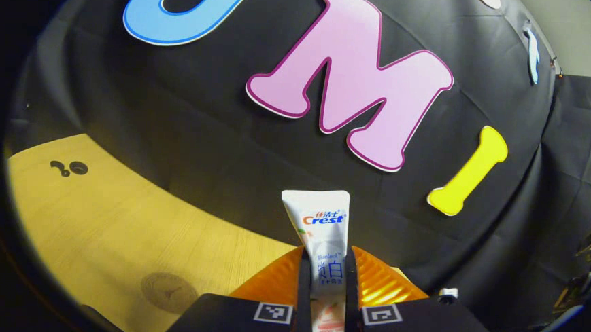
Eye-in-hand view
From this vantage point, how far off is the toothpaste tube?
About 12.0 centimeters.
